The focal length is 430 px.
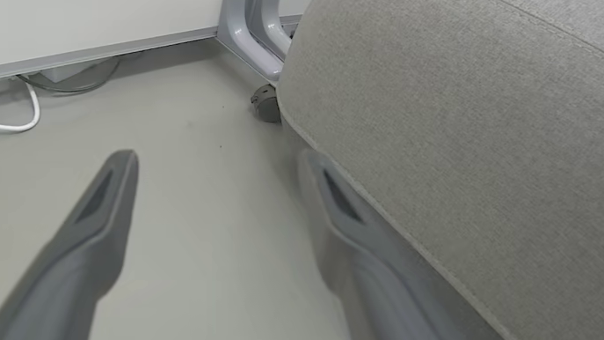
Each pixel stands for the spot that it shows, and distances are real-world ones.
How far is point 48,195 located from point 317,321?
34.7 centimetres

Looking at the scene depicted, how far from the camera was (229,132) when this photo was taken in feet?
2.137

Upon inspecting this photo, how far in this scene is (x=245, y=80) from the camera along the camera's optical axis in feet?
2.483

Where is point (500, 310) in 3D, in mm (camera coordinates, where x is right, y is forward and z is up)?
(159, 383, -112)

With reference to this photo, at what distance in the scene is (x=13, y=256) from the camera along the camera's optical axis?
42.3 cm

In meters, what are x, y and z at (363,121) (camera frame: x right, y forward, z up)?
(0.059, 0.430, 0.047)

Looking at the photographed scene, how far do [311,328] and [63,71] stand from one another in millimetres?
518

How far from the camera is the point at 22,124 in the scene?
21.24 inches

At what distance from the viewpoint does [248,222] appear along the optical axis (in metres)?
0.549

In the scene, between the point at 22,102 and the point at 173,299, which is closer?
the point at 173,299

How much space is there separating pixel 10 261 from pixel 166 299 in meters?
0.172

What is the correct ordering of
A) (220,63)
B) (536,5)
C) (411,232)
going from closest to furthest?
(536,5)
(411,232)
(220,63)

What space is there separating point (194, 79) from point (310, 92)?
31.8cm

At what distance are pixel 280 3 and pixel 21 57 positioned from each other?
18.12 inches

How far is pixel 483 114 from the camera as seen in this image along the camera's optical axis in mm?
345

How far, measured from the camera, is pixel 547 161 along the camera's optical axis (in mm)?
324

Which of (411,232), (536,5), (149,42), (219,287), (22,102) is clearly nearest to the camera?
(536,5)

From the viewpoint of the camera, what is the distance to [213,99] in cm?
69.4

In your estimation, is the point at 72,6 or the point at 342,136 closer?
the point at 342,136

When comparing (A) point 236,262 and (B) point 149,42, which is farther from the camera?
(B) point 149,42

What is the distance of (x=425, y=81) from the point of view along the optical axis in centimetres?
37.2

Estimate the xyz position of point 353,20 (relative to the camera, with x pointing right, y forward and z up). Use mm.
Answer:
(49, 409, 142)

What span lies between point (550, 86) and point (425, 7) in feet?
0.371
